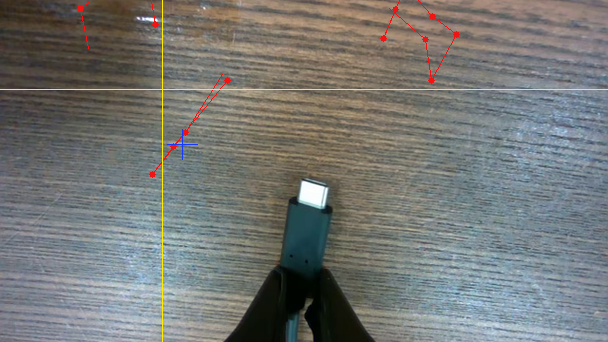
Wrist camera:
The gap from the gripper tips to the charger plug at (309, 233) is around 2.0 centimeters.
